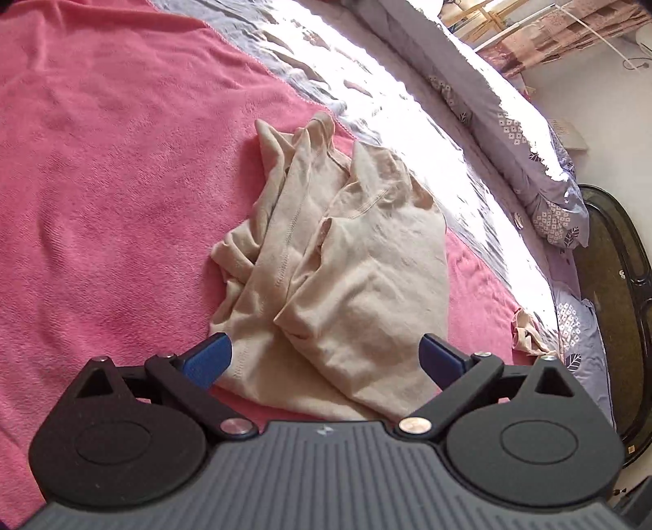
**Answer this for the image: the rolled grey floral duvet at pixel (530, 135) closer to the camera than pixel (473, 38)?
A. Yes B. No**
A.

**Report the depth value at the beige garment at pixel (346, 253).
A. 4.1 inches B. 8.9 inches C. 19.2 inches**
B.

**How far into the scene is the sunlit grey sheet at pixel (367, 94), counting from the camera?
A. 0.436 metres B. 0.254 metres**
A.

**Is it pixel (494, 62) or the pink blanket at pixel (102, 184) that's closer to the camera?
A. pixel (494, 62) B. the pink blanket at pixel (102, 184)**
B.

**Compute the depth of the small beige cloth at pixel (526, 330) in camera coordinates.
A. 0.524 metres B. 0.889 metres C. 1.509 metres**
A.

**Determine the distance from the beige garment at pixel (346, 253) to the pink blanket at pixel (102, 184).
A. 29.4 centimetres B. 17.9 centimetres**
B.

